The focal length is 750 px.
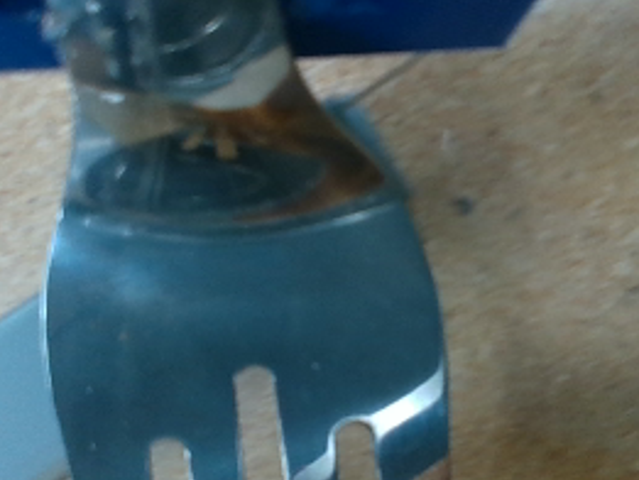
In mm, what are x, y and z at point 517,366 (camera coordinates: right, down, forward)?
(42, 27, 158)

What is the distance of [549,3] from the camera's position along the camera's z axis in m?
0.149

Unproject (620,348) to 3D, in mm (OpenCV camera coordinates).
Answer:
(63, 23, 154)

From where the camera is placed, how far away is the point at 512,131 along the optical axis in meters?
0.152

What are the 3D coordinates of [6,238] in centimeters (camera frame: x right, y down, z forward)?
(-6.9, 0.0, 17.1)

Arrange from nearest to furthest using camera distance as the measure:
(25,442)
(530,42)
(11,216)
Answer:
1. (25,442)
2. (530,42)
3. (11,216)

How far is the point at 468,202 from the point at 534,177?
0.014 m

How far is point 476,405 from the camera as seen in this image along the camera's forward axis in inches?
6.29

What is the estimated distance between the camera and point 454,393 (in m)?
0.160

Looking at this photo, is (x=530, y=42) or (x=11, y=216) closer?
(x=530, y=42)

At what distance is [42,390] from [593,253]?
10.8cm

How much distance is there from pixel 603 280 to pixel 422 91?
0.054 meters

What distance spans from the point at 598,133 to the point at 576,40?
1.9 cm

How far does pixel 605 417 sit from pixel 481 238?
0.046 m

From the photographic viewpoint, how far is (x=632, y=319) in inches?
6.03

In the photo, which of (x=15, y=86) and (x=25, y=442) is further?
(x=15, y=86)

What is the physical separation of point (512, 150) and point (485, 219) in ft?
0.049

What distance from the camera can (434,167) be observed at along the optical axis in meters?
0.155

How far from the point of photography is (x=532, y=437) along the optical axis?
0.521ft

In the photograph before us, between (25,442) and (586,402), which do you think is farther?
(586,402)

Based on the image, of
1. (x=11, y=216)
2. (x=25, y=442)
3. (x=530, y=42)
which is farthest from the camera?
(x=11, y=216)

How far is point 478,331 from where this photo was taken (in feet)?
0.518

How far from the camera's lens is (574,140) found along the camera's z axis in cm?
15.1
